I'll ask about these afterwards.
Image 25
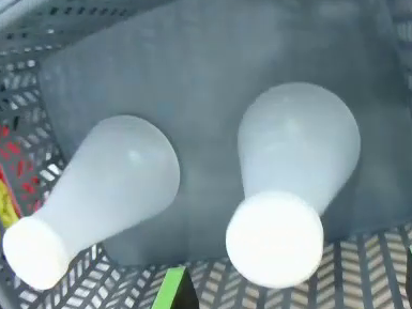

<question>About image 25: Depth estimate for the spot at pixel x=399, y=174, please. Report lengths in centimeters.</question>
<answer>25.4</answer>
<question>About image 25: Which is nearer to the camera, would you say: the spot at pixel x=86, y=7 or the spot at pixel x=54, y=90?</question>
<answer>spot at pixel x=86, y=7</answer>
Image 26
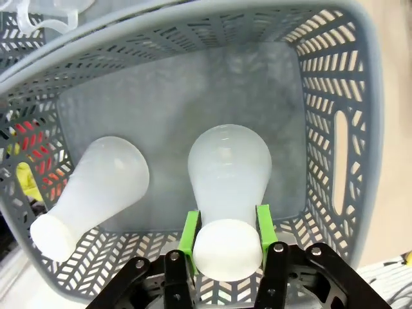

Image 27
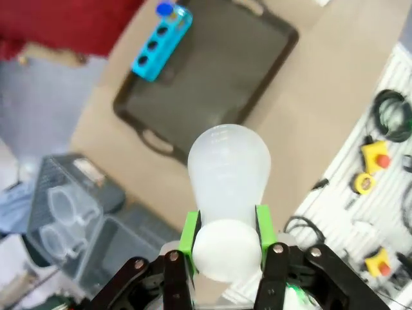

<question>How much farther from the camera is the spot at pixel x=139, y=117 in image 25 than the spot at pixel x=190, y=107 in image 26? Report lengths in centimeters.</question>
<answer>6.8</answer>
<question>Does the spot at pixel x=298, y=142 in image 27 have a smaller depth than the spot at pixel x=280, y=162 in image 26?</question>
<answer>Nope.</answer>
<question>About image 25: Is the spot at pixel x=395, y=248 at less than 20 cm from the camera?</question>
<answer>Nope.</answer>
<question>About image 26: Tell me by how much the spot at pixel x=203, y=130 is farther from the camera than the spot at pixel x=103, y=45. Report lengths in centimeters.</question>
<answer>12.9</answer>
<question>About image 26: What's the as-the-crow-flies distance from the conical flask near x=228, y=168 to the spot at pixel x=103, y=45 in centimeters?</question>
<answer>11.9</answer>
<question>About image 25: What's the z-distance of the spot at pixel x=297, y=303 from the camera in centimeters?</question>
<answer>23.0</answer>
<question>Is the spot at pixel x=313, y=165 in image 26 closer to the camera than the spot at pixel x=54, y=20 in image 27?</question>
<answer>Yep.</answer>
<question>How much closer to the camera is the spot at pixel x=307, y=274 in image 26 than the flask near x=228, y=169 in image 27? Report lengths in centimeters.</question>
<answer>8.6</answer>
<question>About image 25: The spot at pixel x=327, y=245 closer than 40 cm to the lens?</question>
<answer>Yep.</answer>
